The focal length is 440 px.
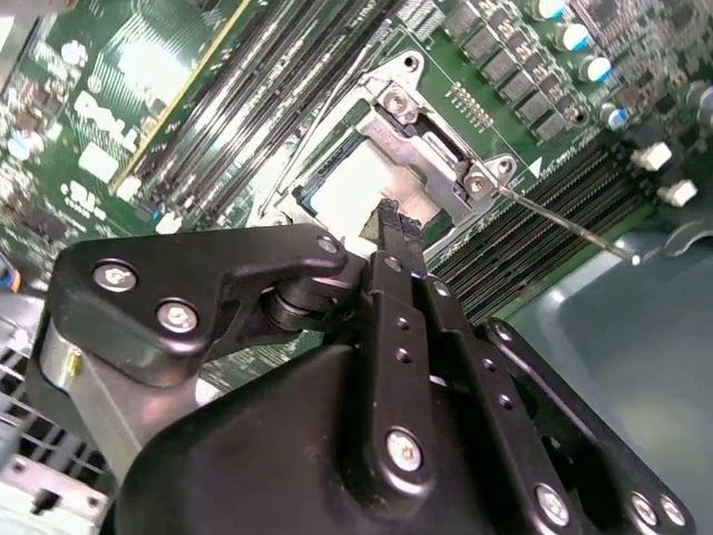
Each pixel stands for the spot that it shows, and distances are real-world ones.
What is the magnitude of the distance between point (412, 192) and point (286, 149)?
53mm

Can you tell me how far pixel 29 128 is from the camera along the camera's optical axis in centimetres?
17.3

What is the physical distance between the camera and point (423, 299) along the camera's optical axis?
11.7 cm

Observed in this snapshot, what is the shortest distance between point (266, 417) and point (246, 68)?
0.135 metres

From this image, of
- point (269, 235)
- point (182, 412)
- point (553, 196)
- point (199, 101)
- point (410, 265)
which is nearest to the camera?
point (182, 412)

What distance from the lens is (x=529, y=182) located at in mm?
183

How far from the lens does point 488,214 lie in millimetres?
191

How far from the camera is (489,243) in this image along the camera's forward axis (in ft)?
0.640

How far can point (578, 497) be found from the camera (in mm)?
85

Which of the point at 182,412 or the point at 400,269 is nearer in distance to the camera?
the point at 182,412

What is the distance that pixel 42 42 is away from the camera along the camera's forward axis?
6.30 inches

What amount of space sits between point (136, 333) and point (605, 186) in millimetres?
182

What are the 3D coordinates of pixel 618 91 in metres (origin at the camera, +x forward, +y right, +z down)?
(0.163, 0.099, -0.065)

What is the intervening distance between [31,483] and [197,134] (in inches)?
5.86

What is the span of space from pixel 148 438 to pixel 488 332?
0.085 metres

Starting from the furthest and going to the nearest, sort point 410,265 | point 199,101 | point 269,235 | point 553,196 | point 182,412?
point 553,196 → point 199,101 → point 410,265 → point 269,235 → point 182,412

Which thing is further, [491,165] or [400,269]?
[491,165]

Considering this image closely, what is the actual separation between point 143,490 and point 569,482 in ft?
0.267

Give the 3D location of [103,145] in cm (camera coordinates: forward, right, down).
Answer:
(17.9, -10.3, -4.9)

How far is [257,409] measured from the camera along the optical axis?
66mm

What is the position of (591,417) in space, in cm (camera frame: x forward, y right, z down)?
(9.9, 5.3, 3.4)

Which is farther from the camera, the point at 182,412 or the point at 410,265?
the point at 410,265

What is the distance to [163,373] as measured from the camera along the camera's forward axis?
68 millimetres
